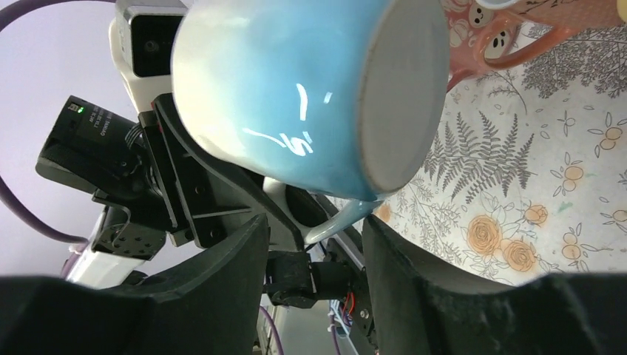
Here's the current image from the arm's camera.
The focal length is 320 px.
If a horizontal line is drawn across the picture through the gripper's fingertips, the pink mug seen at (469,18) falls above it.
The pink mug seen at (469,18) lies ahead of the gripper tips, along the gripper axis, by 209 mm.
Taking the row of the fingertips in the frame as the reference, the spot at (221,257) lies below it.
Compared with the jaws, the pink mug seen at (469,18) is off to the right.
